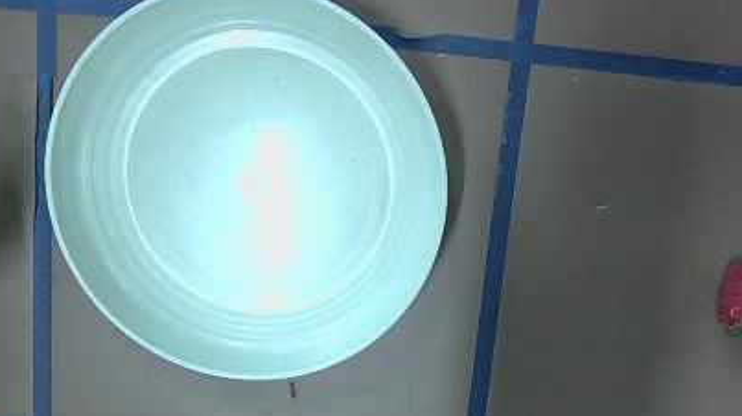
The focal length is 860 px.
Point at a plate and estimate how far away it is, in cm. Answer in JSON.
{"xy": [247, 157], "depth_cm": 43.8}
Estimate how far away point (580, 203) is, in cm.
44.7
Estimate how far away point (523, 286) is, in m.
0.457
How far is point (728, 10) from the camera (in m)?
0.424
